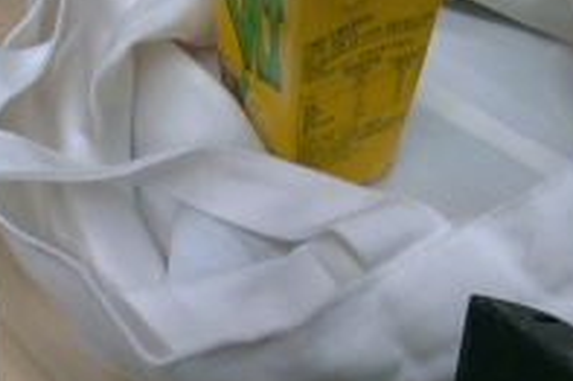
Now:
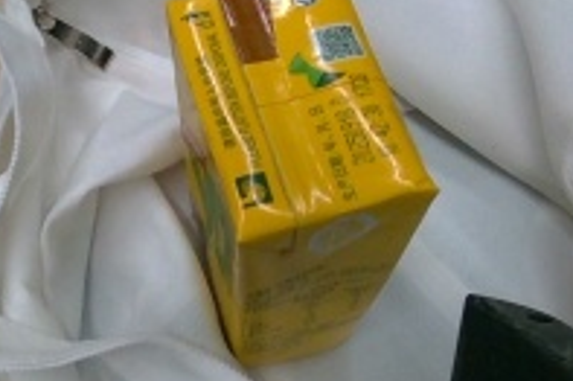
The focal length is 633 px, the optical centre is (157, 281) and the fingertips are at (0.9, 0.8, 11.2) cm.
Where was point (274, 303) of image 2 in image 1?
[328, 71]
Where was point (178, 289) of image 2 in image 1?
[224, 129]
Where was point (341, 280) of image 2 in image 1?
[386, 43]
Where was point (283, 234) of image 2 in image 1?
out of view
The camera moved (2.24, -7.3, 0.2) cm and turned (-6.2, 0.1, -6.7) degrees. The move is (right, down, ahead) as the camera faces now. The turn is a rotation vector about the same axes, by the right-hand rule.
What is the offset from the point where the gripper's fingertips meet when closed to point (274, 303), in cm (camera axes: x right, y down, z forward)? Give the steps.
In image 1: (328, 71)
Lens distortion: small
Without the rotation = (328, 71) rotated by (6.2, -0.1, 6.7) degrees = (362, 15)
Disparity in y = 15 - 303 = -288 px
Pixels from centre = 15 - 281 = -266 px
Depth = (focal length * move down - pixels from centre * move ahead) / disparity = (633 * (-7.3) - (-266) * 0.2) / (-288) = (-4620.9 - (-53.2)) / (-288) = -4567.7 / (-288) = 15.9 cm
Right of the camera = (x - centre x) * depth / focal length = (274 - 157) * 15.9 / 633 = 2.9 cm
Down from the camera = (y - centre y) * depth / focal length = (303 - 281) * 15.9 / 633 = 0.6 cm
From the fingertips = (right, down, depth) - fingertips = (2.9, 0.6, 15.9) - (0.9, 0.8, 11.2) = (2.0, -0.2, 4.7) cm
Would the fingertips close on that exact spot? no
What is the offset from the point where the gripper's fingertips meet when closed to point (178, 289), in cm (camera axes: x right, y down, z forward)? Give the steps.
In image 1: (224, 129)
Lens distortion: small
Without the rotation = (224, 129) rotated by (6.2, -0.1, 6.7) degrees = (247, 64)
Disparity in y = 64 - 289 = -225 px
Pixels from centre = 64 - 281 = -217 px
Depth = (focal length * move down - pixels from centre * move ahead) / disparity = (633 * (-7.3) - (-217) * 0.2) / (-225) = (-4620.9 - (-43.4)) / (-225) = -4577.5 / (-225) = 20.3 cm
Right of the camera = (x - centre x) * depth / focal length = (178 - 157) * 20.3 / 633 = 0.7 cm
Down from the camera = (y - centre y) * depth / focal length = (289 - 281) * 20.3 / 633 = 0.3 cm
From the fingertips = (right, down, depth) - fingertips = (0.7, 0.3, 20.3) - (0.9, 0.8, 11.2) = (-0.2, -0.5, 9.1) cm
Would the fingertips close on that exact spot? no
